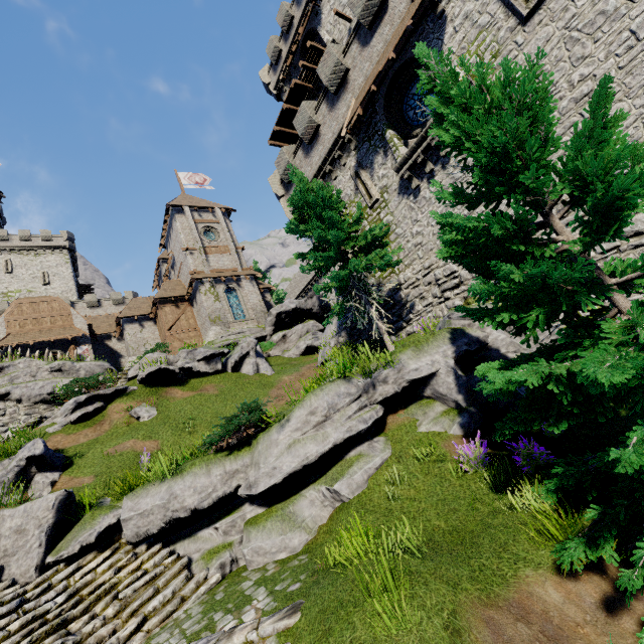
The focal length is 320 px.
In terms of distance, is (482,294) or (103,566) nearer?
(482,294)

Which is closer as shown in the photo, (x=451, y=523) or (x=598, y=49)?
(x=451, y=523)

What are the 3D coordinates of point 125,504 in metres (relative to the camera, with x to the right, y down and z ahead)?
(-5.11, 4.75, 8.37)

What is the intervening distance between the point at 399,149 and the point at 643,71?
7.98m

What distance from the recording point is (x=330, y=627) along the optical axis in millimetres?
3795

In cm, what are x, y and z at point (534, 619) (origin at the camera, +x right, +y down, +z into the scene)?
(225, 314, 340)

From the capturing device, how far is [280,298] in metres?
40.8

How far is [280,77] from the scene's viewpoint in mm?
28109

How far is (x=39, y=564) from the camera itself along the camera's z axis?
302 inches

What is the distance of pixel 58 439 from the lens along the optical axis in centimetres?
1346

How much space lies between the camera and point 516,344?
825 centimetres

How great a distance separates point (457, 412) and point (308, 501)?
4.10m

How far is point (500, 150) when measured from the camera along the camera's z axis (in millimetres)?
3881

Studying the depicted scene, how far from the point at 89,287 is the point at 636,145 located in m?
67.1

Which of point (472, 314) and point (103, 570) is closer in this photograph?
point (472, 314)

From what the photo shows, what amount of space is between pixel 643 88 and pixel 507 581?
491 inches

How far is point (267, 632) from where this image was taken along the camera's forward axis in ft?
14.3

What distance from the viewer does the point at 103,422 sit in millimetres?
14438

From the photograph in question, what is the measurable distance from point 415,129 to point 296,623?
1729 cm

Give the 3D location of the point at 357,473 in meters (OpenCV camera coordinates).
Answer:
(0.79, 3.34, 7.11)

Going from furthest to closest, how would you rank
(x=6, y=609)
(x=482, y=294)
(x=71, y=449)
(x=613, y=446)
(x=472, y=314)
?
(x=71, y=449), (x=6, y=609), (x=613, y=446), (x=472, y=314), (x=482, y=294)

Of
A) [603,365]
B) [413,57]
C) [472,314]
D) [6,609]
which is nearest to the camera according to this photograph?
[603,365]

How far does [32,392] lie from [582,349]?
25.3 m
